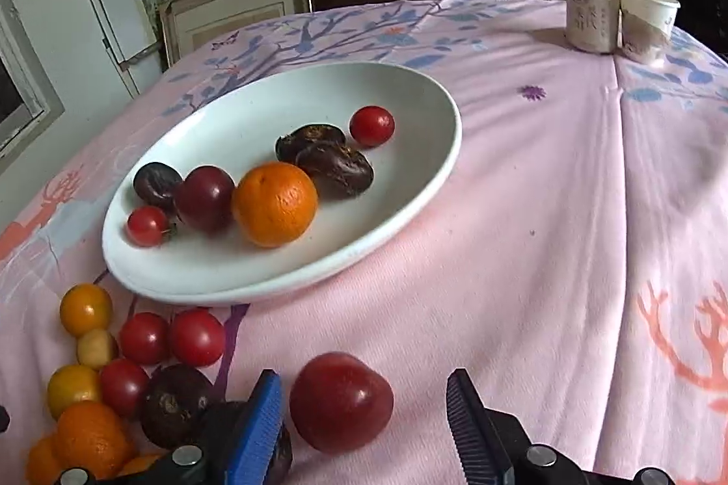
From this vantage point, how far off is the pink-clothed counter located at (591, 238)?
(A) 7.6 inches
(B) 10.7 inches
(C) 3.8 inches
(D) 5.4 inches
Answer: A
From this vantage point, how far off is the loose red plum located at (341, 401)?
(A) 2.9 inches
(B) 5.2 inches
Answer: B
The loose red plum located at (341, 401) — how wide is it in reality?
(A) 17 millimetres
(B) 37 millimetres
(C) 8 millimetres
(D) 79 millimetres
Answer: B
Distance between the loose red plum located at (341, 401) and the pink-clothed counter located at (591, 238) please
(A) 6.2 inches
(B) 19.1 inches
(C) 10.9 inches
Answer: A
